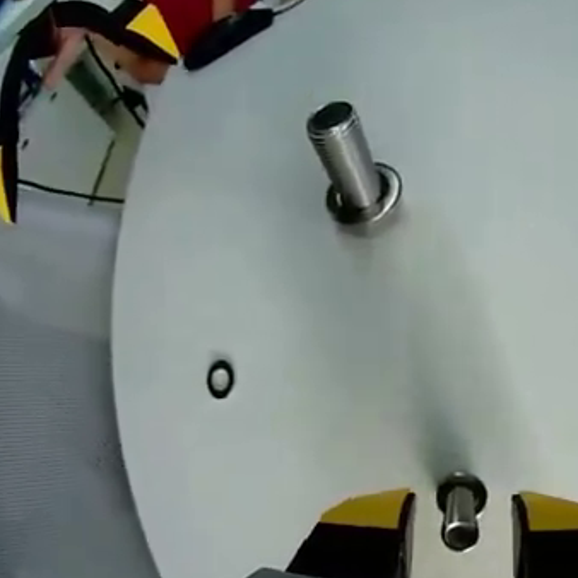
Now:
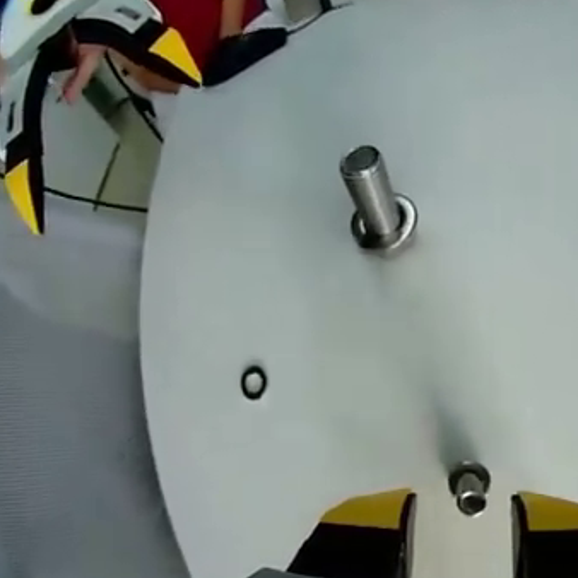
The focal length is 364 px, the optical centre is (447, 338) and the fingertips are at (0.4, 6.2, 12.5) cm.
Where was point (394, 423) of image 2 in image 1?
[376, 423]
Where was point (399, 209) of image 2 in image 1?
[381, 179]
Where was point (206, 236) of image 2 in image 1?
[180, 222]
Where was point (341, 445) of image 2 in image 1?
[317, 449]
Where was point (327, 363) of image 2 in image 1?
[301, 356]
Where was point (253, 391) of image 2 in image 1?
[219, 388]
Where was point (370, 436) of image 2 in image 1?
[349, 439]
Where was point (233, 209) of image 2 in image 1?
[208, 192]
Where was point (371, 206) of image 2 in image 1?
[346, 172]
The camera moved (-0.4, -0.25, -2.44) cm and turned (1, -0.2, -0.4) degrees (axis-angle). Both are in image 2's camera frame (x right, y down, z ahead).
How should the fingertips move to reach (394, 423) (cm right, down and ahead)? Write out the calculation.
Match in image 1: (376, 423)
Lens distortion: small
Corrected for the turn = (376, 423) rotated by (-1, 0.2, 0.4) degrees = (376, 429)
Parallax in x = 376 − 394 = -18 px
Pixels from centre = 376 − 447 = -71 px
Depth = (focal length × move right − pixels from centre × move ahead) ÷ parallax = (364 × (-0.4) − (-71) × (-2.44)) ÷ (-18) = (-145.6 − 173.24) ÷ (-18) = -318.84 ÷ (-18) = 17.7 cm
Right of the camera ≈ -2.7 cm
Down from the camera ≈ 4.3 cm
From the fingertips = (right, down, depth) − fingertips = (-2.7, 4.3, 17.7) − (0.4, 6.2, 12.5) = (-3.1, -1.9, 5.2) cm
Between the fingers? no
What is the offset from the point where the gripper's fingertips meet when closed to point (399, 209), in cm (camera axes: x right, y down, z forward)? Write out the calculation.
Match in image 1: (381, 179)
Lens distortion: too large to triangulate
Estimated depth ≈ 18.7 cm
Right of the camera ≈ -2.6 cm
Down from the camera ≈ -7.0 cm
From the fingertips = (right, down, depth) − fingertips = (-2.6, -7.0, 18.7) − (0.4, 6.2, 12.5) = (-3.0, -13.2, 6.2) cm
Between the fingers? no
